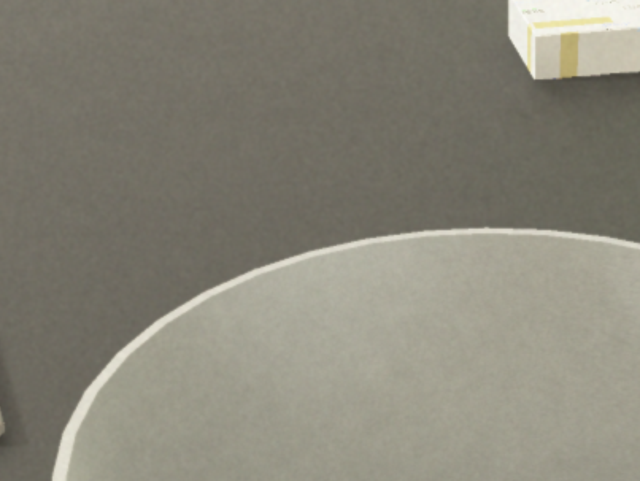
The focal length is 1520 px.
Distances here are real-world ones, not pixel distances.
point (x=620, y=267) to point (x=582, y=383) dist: 4 cm.
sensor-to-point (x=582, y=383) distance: 45 cm.
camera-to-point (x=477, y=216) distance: 69 cm.
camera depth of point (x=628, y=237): 66 cm.
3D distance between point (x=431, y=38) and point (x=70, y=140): 23 cm.
